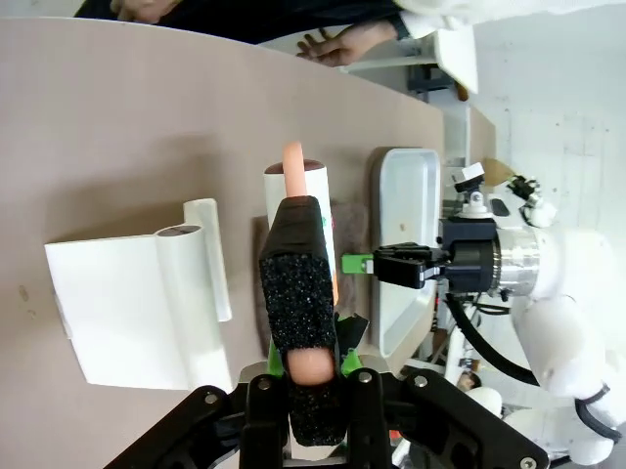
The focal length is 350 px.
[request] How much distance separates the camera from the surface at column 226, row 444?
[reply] It's about 97mm away.
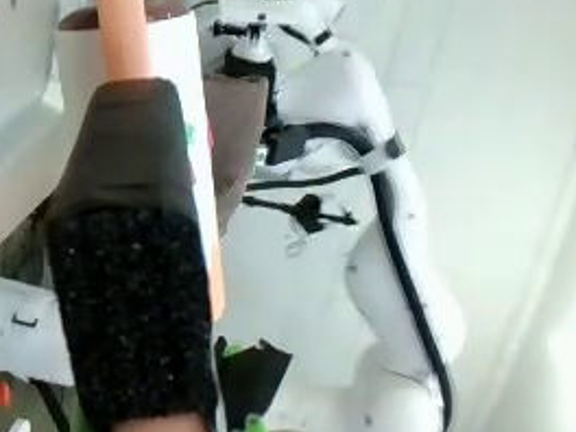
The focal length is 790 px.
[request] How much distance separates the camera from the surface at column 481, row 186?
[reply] It's about 3958mm away.
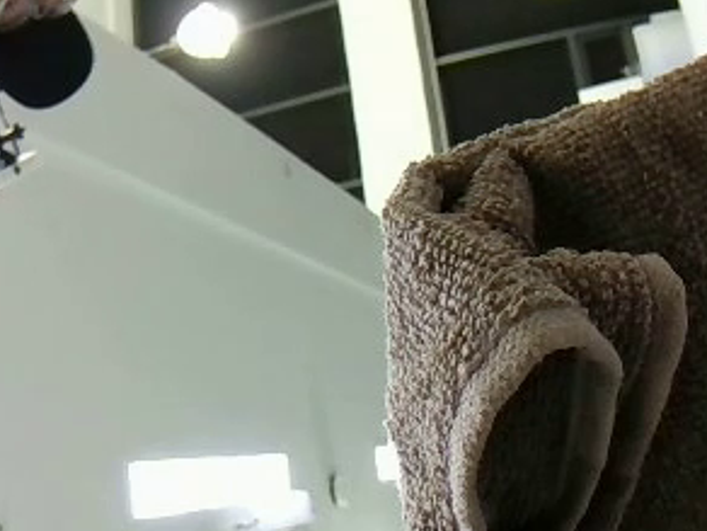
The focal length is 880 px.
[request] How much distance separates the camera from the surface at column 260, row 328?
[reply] It's about 3541mm away.
